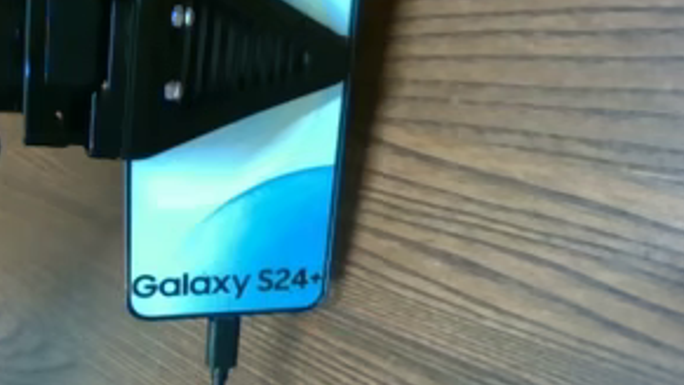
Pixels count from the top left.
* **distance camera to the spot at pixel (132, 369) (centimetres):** 38
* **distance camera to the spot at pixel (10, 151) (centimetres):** 46
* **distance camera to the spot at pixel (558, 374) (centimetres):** 25
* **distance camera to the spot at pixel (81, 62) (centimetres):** 21
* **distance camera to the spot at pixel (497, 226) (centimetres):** 26
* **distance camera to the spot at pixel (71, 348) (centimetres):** 42
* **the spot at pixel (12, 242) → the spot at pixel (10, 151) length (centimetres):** 6
